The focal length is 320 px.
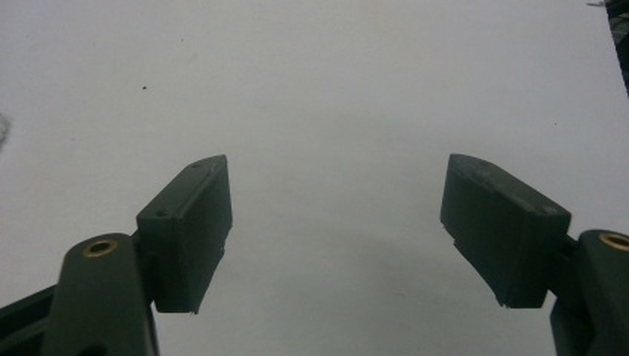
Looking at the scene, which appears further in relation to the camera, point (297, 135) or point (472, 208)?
point (297, 135)

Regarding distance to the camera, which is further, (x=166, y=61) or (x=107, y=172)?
(x=166, y=61)

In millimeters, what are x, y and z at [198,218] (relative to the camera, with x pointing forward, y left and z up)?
(77, 28, -10)

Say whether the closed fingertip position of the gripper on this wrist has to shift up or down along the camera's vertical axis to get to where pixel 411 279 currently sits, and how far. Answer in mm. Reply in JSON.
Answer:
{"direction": "down", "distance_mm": 32}

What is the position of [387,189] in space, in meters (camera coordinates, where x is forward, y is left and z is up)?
(0.149, -0.034, -0.005)

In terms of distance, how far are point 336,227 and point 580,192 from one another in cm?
11.3

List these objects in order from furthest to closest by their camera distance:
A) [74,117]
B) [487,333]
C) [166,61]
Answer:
[166,61]
[74,117]
[487,333]

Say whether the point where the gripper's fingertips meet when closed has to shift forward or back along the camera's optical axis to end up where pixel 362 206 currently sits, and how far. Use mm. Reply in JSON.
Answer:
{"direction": "forward", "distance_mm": 32}

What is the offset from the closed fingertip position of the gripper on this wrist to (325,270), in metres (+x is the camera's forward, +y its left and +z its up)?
(0.018, 0.004, -0.029)

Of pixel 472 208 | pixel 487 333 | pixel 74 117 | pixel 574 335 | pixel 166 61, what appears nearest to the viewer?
pixel 574 335

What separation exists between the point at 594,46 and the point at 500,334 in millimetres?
188

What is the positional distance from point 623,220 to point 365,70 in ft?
0.462

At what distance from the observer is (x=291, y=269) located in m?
0.131

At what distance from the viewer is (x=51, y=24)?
227mm

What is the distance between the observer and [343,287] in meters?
0.127

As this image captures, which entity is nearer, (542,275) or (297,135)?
(542,275)

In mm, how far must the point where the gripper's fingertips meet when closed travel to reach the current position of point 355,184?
40

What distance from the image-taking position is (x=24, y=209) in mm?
151

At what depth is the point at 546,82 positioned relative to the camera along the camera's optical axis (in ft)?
0.592

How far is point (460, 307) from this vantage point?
0.121m

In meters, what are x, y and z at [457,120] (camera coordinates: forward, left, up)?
(0.168, -0.076, 0.030)

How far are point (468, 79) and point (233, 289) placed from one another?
16.7cm

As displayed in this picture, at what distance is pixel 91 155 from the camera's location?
166 millimetres

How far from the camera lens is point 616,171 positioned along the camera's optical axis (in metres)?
0.150

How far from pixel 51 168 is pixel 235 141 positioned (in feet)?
0.309

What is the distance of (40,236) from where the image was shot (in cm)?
14.3
